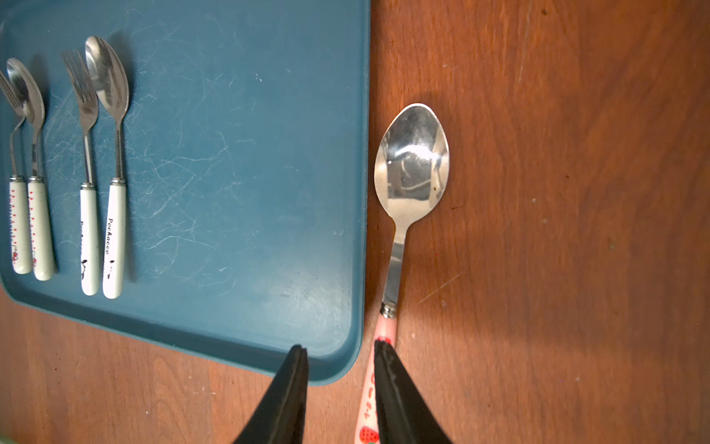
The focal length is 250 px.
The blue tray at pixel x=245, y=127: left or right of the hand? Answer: left
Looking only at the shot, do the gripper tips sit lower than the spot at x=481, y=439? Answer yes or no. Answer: no
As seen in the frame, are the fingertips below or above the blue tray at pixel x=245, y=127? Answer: below
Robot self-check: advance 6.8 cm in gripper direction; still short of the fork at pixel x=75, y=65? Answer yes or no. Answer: yes
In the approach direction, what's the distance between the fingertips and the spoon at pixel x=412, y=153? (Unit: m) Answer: roughly 0.05 m
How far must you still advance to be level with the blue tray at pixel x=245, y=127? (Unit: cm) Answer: roughly 10 cm
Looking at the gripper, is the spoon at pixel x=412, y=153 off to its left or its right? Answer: right
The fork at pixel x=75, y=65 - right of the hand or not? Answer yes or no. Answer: no
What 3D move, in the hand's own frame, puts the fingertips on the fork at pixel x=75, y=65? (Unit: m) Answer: left: 0.22 m, up: 0.10 m, forward: 0.16 m
